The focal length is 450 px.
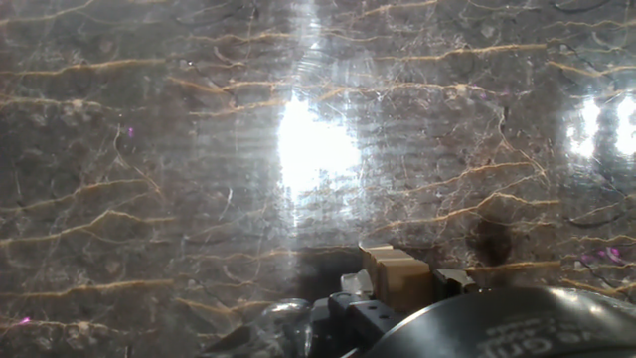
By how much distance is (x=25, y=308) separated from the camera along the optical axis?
29.6 cm

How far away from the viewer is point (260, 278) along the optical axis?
0.299 meters

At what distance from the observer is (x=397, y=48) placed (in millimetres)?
306

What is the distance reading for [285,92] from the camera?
0.996 ft

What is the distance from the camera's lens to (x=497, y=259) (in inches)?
11.90

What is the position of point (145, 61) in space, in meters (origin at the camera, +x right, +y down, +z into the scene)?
(-0.120, -0.081, 0.303)

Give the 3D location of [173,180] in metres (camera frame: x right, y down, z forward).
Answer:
(-0.101, -0.001, 0.301)

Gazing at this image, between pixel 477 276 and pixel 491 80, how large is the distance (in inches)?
5.24

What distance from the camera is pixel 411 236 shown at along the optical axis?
302 mm

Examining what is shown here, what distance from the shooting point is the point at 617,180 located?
12.03 inches

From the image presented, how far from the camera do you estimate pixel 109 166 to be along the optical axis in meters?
0.300

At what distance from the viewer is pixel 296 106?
0.304 meters

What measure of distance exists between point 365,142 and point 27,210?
22.8 cm

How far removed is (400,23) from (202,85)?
0.462ft

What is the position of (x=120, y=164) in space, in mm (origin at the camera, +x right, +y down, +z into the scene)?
(-135, -12, 300)

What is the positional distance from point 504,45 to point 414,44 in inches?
2.39

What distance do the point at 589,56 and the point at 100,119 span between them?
333 mm

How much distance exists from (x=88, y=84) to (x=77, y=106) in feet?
0.056
